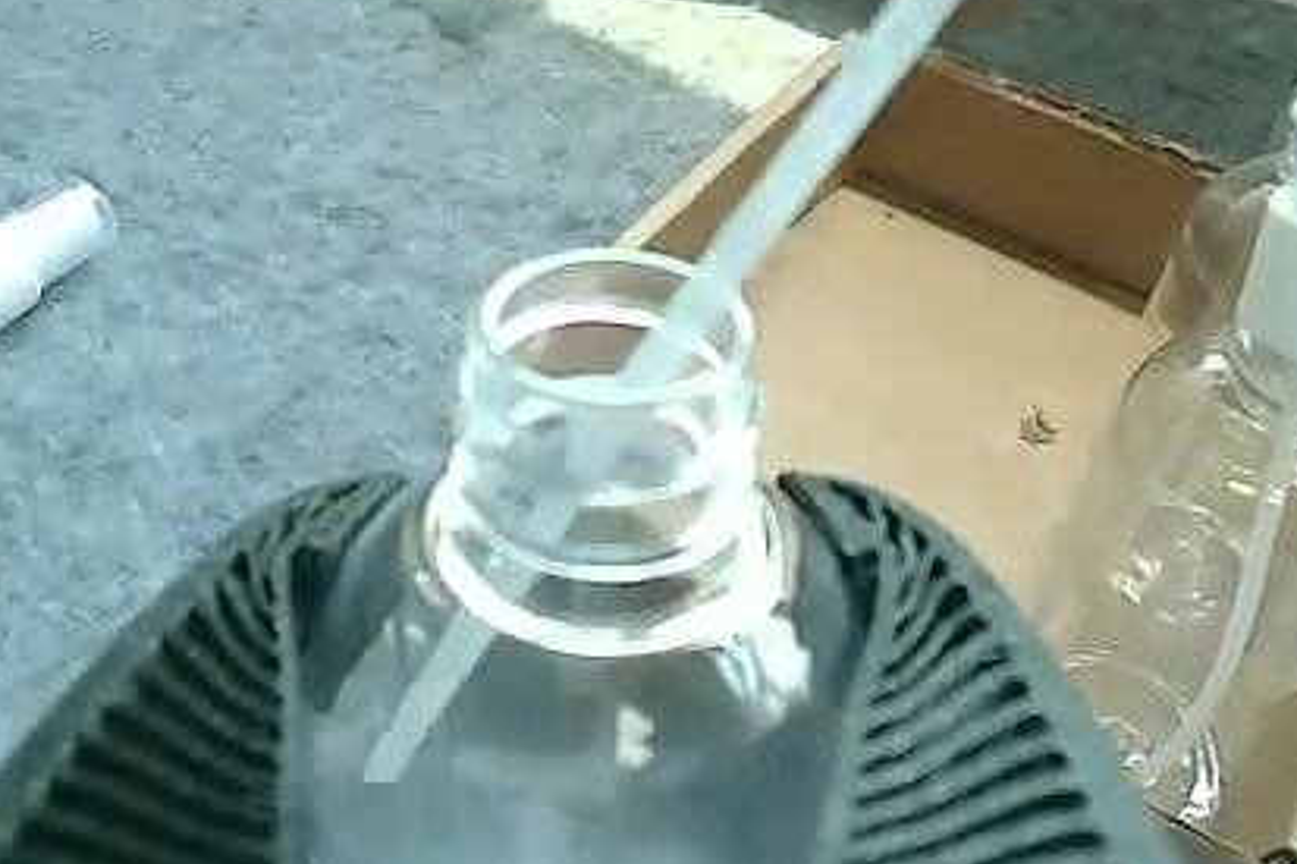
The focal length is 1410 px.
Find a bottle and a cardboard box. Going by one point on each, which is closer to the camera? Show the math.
Bottle: pixel (604, 809), depth: about 9.7 cm
Cardboard box: pixel (953, 337), depth: about 32.6 cm
Comparison: 9.7 < 32.6
Closer: bottle
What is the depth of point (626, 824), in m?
0.10
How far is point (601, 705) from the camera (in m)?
0.10
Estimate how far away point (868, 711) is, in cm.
9.4
